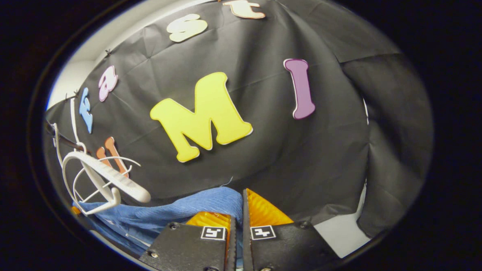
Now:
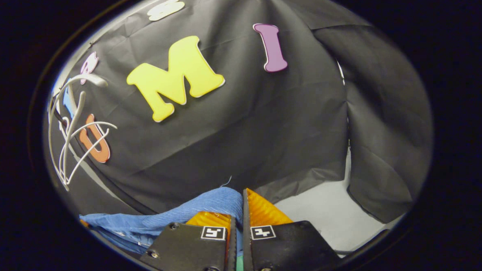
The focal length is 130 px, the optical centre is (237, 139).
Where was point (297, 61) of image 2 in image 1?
[324, 102]
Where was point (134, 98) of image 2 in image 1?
[157, 133]
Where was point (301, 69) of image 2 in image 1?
[328, 110]
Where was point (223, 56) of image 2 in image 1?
[252, 99]
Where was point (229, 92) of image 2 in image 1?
[256, 141]
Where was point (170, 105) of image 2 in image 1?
[195, 148]
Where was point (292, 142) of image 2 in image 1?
[311, 183]
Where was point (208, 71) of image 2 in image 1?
[236, 117]
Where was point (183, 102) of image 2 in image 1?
[209, 148]
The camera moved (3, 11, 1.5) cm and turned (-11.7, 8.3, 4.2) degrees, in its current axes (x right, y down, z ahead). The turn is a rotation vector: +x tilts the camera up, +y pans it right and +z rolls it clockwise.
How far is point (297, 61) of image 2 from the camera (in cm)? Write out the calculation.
Same point in image 1: (324, 102)
Lens distortion: too large to triangulate
Depth by eye ≈ 46.7 cm
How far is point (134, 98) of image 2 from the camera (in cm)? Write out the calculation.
Same point in image 1: (157, 133)
Lens distortion: too large to triangulate
Depth by eye ≈ 39.3 cm
